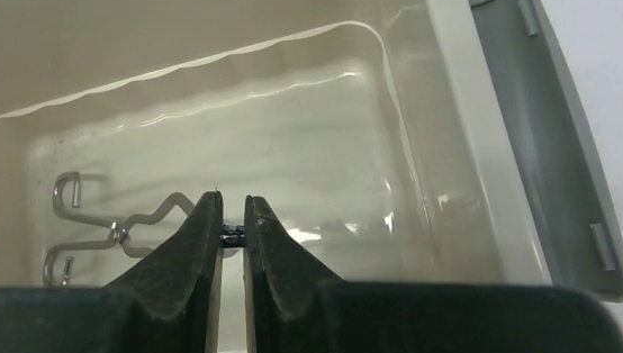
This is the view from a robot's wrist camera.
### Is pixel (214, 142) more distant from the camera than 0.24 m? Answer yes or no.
Yes.

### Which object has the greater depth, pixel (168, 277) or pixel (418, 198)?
pixel (418, 198)

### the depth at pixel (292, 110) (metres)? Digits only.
0.302

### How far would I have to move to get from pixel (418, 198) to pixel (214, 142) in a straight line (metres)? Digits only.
0.127

